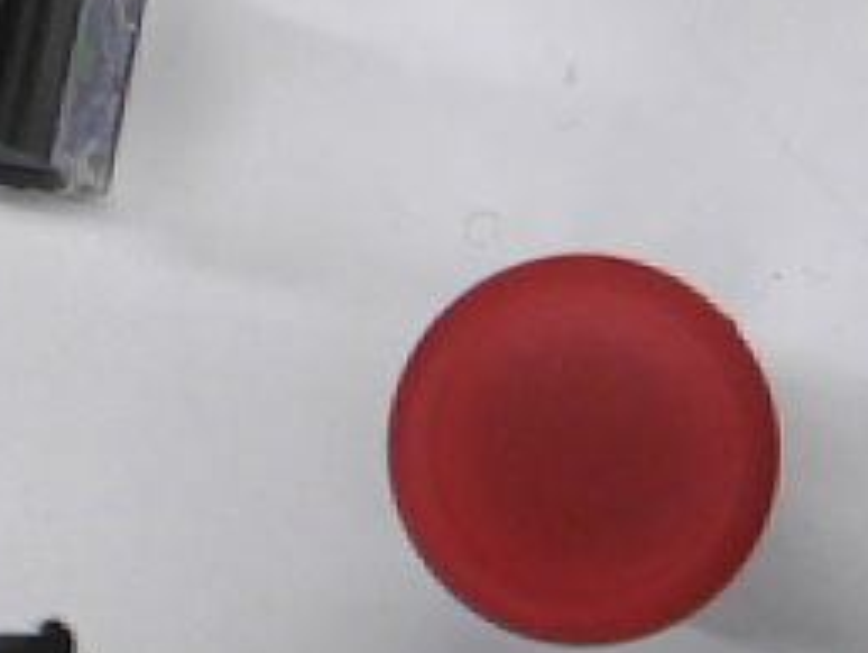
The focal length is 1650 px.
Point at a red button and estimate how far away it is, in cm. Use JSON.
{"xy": [587, 419], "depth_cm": 16.0}
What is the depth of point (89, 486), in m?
0.24
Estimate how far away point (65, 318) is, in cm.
24.2
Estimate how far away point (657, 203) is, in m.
0.24
